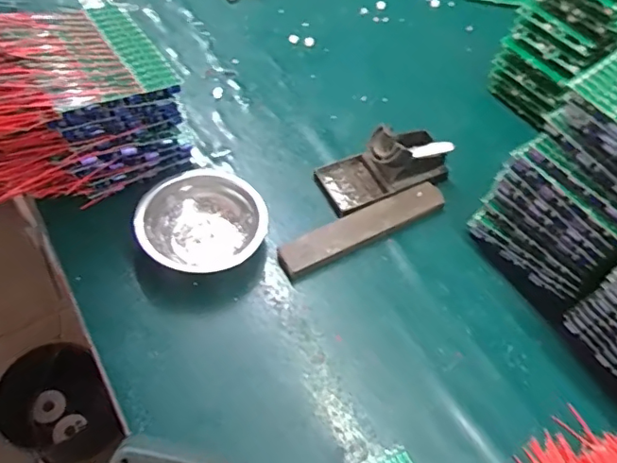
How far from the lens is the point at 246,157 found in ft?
2.11

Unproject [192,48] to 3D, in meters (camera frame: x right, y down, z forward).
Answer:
(-0.163, -0.256, 0.748)

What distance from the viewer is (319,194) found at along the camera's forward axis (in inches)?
24.35

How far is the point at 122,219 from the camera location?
22.57 inches

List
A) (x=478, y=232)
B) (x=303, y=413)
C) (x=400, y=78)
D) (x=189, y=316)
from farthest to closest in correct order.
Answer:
(x=400, y=78)
(x=478, y=232)
(x=189, y=316)
(x=303, y=413)

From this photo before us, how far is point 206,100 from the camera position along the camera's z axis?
69.1 centimetres

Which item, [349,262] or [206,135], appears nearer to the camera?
[349,262]

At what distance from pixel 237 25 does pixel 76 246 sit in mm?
414

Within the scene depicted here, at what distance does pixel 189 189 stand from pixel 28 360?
64.5 centimetres

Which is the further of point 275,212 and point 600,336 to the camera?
point 275,212

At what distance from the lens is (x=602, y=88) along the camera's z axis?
0.43 metres

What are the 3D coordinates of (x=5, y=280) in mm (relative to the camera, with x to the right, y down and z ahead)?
(-711, 114, 1252)

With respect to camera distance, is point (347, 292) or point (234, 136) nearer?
point (347, 292)

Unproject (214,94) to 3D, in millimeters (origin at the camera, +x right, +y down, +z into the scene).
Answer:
(-122, -179, 699)

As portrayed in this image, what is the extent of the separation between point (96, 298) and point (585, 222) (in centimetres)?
46.4

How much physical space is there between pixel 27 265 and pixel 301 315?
98.2 centimetres

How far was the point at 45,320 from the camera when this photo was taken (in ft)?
3.96

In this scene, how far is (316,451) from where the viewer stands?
0.45 metres

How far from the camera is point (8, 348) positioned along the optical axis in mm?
1173

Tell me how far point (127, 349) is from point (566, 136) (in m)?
0.45

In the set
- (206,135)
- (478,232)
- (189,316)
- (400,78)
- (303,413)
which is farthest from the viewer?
(400,78)

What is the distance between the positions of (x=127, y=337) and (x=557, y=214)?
0.42 meters

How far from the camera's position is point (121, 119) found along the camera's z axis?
518 mm
